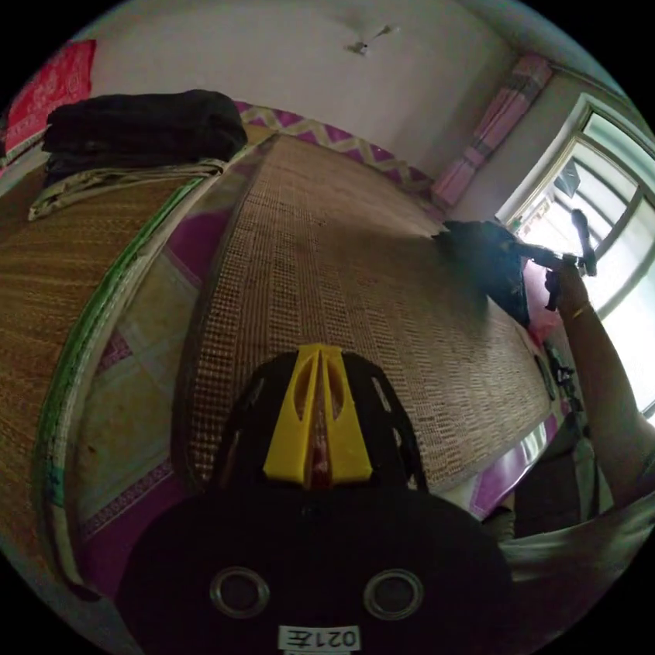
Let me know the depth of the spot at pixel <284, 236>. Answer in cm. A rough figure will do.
39 cm.
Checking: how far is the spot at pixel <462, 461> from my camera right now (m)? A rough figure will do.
0.26 m.
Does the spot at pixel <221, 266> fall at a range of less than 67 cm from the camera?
Yes.
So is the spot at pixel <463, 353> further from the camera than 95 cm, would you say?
No.
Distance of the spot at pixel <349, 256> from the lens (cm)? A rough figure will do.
45 cm.
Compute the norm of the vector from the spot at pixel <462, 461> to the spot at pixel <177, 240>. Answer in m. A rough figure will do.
0.58 m.
